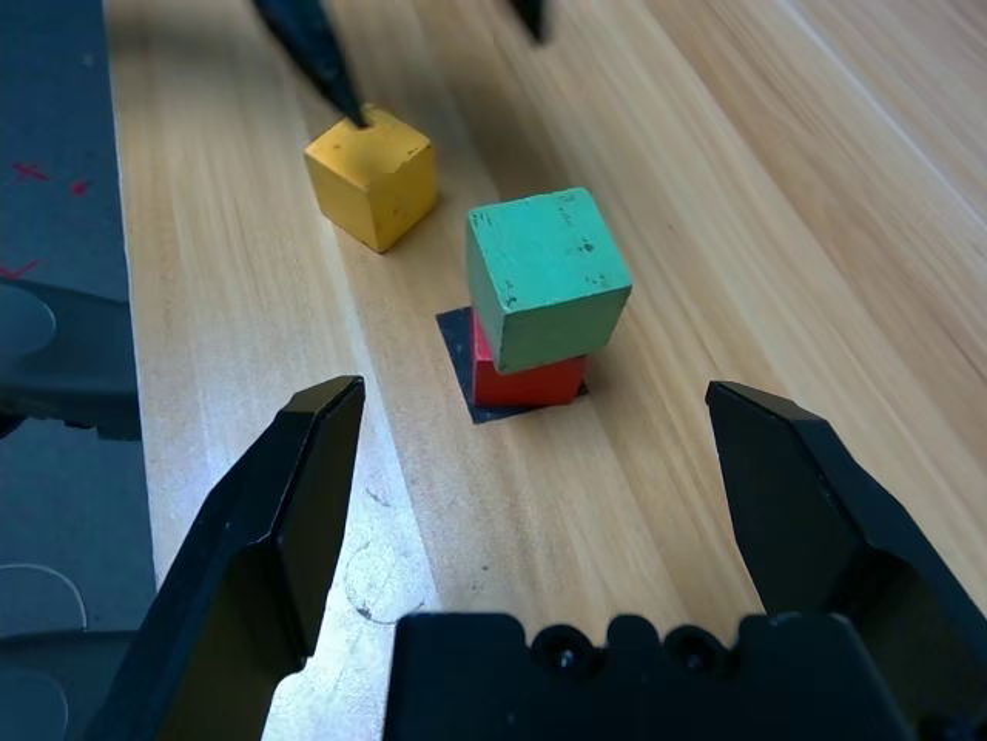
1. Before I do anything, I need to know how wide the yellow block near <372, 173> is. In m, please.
0.055 m
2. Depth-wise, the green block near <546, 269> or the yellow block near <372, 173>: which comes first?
the green block
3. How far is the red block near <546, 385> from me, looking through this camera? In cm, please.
23.9 cm
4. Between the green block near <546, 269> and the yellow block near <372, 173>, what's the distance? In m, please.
0.109 m
